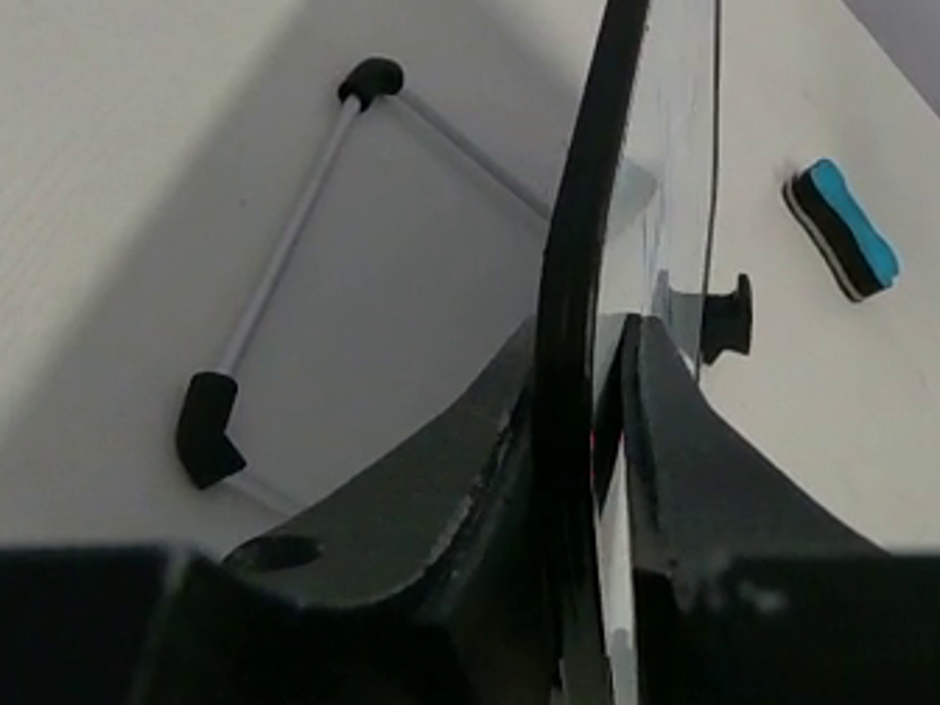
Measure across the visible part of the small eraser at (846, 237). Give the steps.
Actual size ≈ 7.0 cm
Edges: (804, 172), (880, 289)
Apparent size = sqrt((880 - 804)^2 + (289 - 172)^2) = 140 px
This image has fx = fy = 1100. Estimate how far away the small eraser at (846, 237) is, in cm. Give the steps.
Distance from the camera = focal length * actual size / apparent size = 1100 * 7.0 / 140 = 55.0 cm
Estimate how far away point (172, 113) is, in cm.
28.6
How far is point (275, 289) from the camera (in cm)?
28.5
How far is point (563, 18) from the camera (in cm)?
47.4
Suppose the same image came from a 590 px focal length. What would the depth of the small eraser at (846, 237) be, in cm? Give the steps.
Distance from the camera = focal length * actual size / apparent size = 590 * 7.0 / 140 = 29.5 cm
